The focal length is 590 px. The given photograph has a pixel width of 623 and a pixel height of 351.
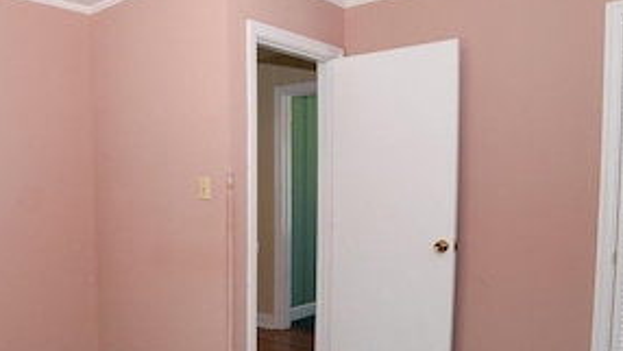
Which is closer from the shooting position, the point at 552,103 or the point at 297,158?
the point at 552,103

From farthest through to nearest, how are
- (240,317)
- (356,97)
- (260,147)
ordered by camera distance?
(260,147) → (356,97) → (240,317)

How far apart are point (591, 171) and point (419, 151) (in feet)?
2.70

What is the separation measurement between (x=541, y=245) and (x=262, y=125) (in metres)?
2.69

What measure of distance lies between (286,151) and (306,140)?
0.57 m

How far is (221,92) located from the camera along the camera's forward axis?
3036 millimetres

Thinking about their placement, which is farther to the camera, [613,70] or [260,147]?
[260,147]

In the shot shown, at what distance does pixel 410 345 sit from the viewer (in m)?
3.51

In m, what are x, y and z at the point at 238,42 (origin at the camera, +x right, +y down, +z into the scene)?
(-0.39, -0.67, 3.09)

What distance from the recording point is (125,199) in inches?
137

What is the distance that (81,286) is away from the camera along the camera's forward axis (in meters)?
3.57

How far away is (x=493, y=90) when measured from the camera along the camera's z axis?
3493 millimetres

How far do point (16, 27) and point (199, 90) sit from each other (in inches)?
46.8

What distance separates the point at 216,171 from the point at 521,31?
5.70 feet

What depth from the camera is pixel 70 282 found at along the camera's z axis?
3.50 m

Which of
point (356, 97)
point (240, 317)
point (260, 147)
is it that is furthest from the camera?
point (260, 147)

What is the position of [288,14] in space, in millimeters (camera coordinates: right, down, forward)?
(-158, -882, 3438)

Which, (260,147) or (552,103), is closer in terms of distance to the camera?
(552,103)

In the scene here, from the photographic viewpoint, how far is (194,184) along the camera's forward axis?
3.15 m

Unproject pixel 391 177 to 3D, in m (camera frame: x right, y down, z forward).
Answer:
(0.43, 0.03, 3.60)

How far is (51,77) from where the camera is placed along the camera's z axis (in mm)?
3444

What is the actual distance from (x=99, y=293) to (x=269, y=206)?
1954 millimetres

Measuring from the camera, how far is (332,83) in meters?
3.80
